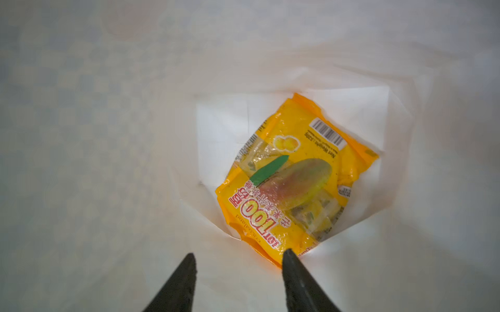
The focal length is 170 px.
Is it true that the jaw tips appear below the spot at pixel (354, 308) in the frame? no
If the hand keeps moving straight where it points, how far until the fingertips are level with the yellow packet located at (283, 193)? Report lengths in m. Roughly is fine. 0.11
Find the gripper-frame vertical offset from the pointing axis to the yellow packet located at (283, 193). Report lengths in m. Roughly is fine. down by 0.04
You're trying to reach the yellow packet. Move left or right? right
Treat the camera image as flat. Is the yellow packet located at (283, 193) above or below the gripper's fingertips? above
